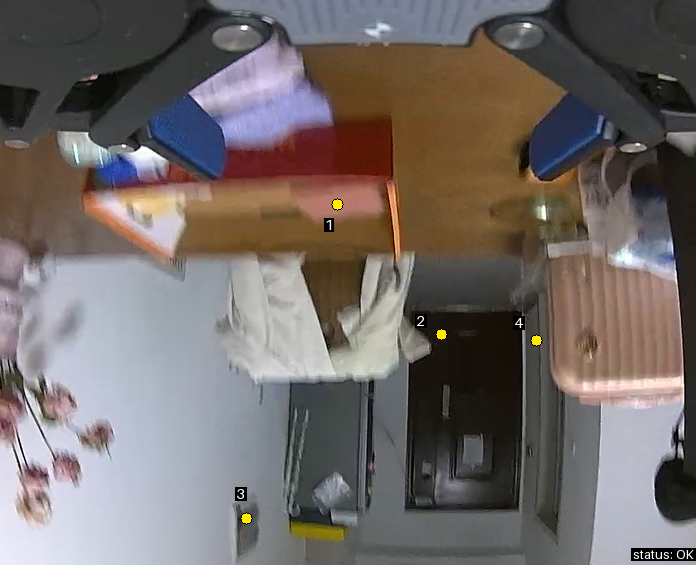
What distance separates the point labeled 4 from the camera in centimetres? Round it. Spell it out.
four hundred thirty-four centimetres
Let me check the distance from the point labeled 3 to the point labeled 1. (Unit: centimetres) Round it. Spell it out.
two hundred thirty centimetres
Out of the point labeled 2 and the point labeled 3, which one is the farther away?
the point labeled 2
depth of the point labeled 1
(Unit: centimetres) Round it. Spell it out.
fifty-five centimetres
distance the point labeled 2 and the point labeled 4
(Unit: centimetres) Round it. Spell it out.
ninety-nine centimetres
